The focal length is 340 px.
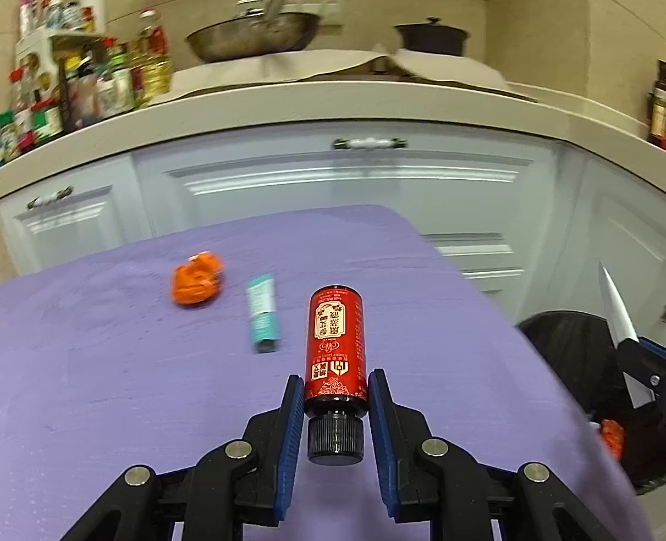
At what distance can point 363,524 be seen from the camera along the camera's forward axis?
0.440 feet

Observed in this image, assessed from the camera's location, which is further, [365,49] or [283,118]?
[365,49]

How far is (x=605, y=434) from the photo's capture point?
0.307 meters

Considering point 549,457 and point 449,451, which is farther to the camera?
point 549,457

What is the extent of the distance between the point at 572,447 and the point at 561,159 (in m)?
0.618

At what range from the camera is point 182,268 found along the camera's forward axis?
0.907 feet

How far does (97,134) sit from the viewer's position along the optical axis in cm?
42.4

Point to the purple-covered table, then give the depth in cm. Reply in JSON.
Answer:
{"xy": [56, 399], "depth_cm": 19.0}

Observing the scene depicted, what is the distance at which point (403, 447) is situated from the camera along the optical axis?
75mm

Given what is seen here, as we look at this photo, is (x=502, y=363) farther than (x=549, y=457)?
Yes

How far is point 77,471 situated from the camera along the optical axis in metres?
0.144

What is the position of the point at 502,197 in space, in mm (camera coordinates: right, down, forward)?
(332, -150, 598)

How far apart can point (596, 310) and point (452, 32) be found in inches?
27.18

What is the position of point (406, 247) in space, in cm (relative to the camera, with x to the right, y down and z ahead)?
(8.0, -2.6, 36.6)

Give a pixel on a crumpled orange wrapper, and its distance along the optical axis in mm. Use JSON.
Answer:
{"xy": [197, 280], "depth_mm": 279}

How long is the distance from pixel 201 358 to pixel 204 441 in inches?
2.85

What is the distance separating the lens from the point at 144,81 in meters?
0.639

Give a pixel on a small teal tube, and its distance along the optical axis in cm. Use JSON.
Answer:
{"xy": [263, 313], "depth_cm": 25.9}

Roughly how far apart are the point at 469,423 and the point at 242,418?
0.465ft

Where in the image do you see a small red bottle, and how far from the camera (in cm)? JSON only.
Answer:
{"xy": [335, 347], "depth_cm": 12.1}

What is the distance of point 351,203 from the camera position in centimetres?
57.5
